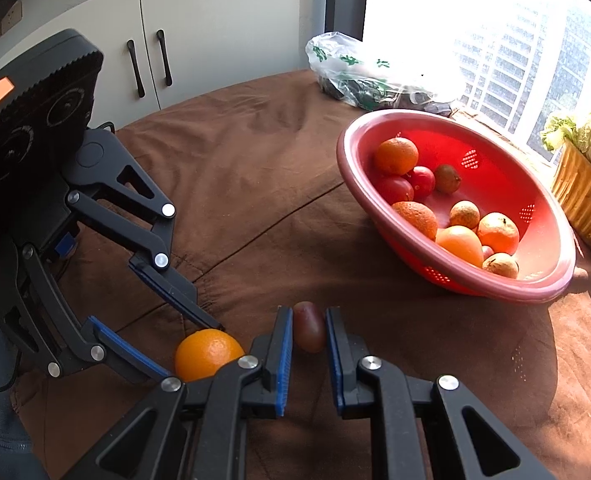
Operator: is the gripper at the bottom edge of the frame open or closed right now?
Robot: It's partly open, with its jaws on either side of a small dark red-brown fruit.
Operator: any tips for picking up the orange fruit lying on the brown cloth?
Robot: Grip it gently around the middle from both sides, since it's round and could roll away or bruise if squeezed hard.
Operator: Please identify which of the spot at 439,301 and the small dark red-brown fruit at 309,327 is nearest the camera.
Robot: the small dark red-brown fruit at 309,327
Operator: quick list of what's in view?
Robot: Gripper jaws, another robot gripper, assorted fruit, pink-red basket, plastic bag, brown cloth, white cabinets, window, part of a woven-looking container with leafy stuff
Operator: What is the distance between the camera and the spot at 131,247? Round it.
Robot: 0.11 meters
